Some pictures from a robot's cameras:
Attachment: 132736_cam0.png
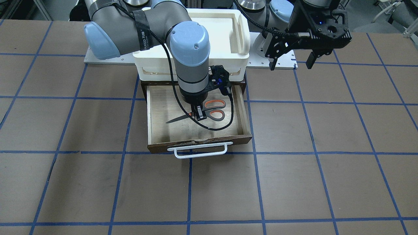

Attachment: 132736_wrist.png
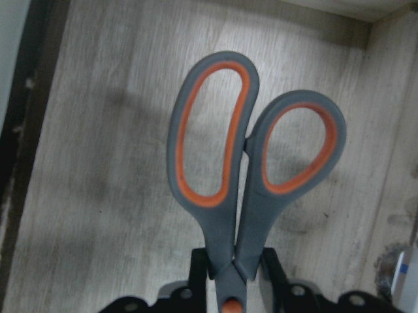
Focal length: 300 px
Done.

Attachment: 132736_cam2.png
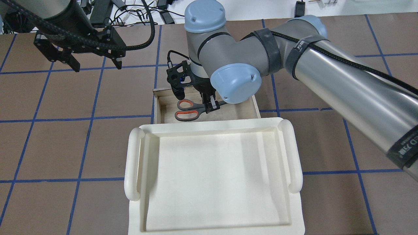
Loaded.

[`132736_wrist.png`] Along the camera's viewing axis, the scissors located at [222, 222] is 0.141 metres out.
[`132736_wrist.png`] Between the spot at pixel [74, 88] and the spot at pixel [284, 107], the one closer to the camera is the spot at pixel [284, 107].
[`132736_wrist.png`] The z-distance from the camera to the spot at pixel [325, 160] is 0.140 metres.
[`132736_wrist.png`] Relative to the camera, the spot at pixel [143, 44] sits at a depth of 0.196 metres.
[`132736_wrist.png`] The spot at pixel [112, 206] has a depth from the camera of 0.204 metres.
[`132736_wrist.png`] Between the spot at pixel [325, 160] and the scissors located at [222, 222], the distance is 0.055 metres.
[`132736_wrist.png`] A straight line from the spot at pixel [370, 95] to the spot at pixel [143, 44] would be 0.151 metres long.
